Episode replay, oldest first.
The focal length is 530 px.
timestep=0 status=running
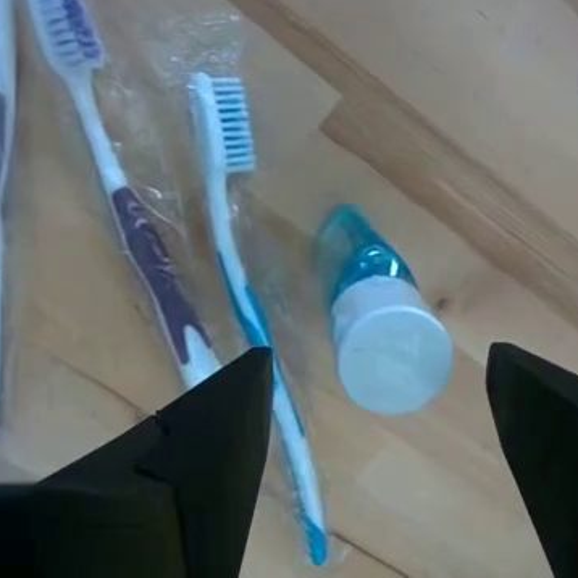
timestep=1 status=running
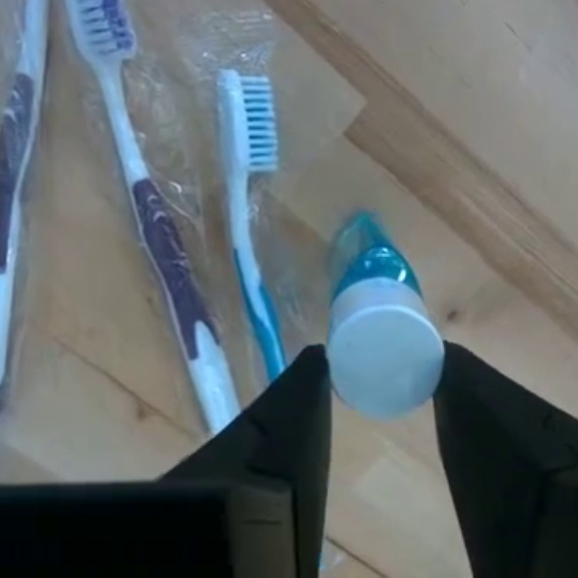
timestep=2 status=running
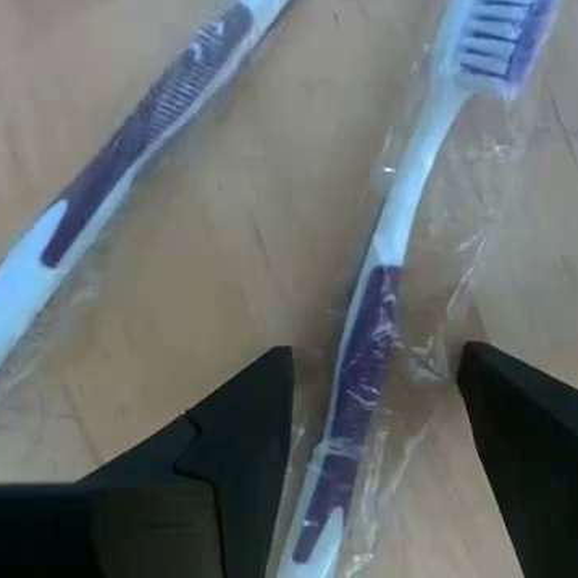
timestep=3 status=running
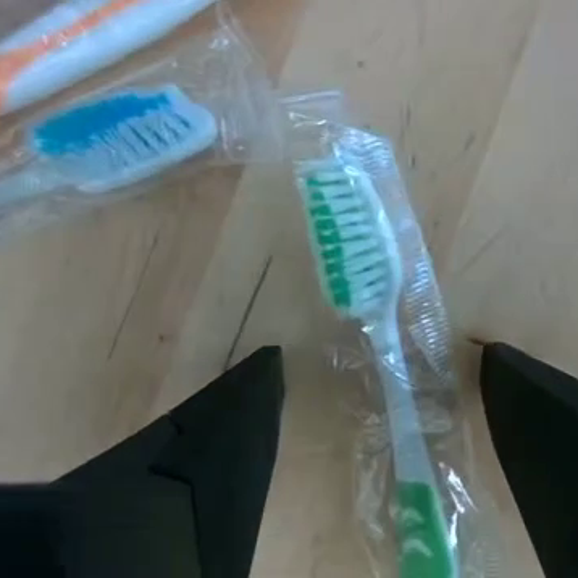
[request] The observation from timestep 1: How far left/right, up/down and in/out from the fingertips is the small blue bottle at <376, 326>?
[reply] Left: 0.004 meters, up: 0.014 meters, back: 0.008 meters.
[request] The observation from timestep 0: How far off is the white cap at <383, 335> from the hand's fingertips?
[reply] 0.014 meters.
